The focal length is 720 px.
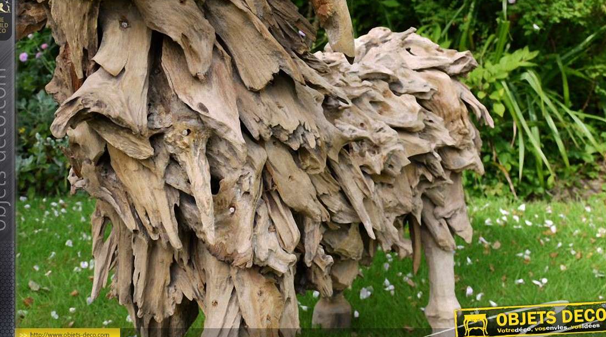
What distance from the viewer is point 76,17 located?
1.60 meters

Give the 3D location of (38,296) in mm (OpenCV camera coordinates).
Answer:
(-1384, 666, 3738)

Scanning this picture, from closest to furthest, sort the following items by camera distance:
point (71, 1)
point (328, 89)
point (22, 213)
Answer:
point (71, 1), point (328, 89), point (22, 213)

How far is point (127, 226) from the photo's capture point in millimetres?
1727

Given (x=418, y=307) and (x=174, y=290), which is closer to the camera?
(x=174, y=290)

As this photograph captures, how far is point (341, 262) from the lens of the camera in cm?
238

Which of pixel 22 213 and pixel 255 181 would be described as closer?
pixel 255 181

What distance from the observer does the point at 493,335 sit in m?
2.67

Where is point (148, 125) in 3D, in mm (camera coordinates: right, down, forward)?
(-352, -97, 1635)

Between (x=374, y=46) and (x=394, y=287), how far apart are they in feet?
4.91

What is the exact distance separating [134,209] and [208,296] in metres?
0.29

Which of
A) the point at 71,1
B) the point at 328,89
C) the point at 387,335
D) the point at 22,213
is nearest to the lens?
the point at 71,1

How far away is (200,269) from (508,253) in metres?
2.79

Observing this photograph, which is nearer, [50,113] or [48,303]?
[48,303]

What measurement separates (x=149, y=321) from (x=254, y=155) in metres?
0.60

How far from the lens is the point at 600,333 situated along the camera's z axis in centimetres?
288

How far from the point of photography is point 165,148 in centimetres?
165

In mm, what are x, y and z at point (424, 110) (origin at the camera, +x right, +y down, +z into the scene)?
(434, -209, 2570)

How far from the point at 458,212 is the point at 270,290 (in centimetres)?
120

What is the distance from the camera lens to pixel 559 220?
464cm

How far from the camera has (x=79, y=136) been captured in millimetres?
1668

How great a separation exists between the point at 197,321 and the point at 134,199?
1957 millimetres

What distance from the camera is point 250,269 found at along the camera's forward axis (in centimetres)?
178
